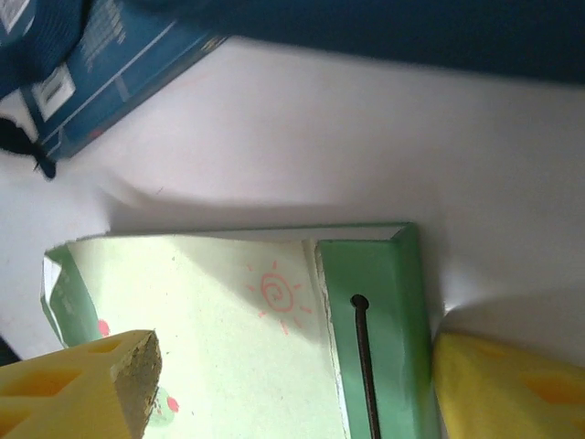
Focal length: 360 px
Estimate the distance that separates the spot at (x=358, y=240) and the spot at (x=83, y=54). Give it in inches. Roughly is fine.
5
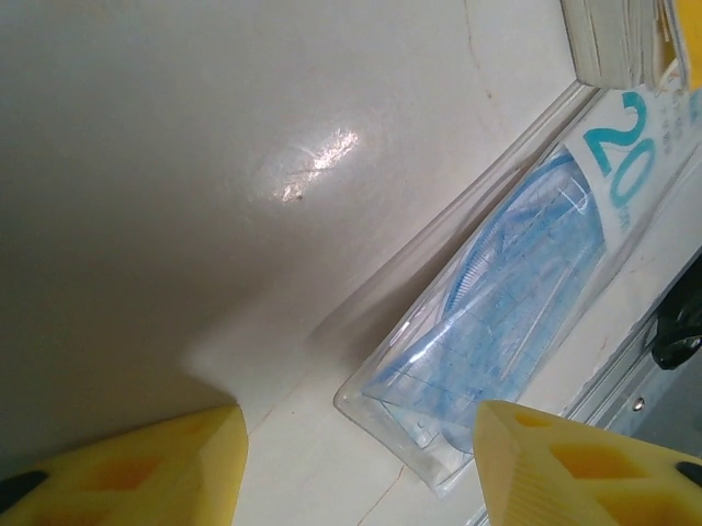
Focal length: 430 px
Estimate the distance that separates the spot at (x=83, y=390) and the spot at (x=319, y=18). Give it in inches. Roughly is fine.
3
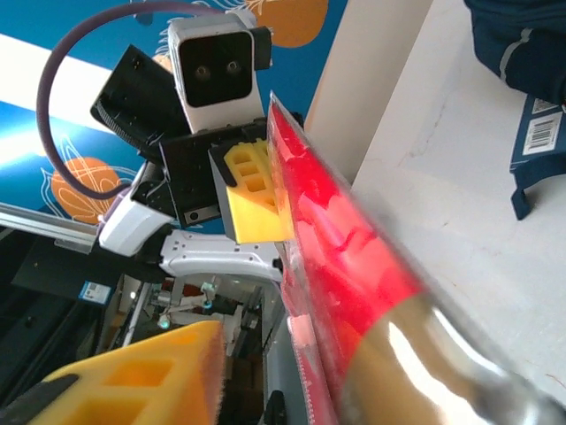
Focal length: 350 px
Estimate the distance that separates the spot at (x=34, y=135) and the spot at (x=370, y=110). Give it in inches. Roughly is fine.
28
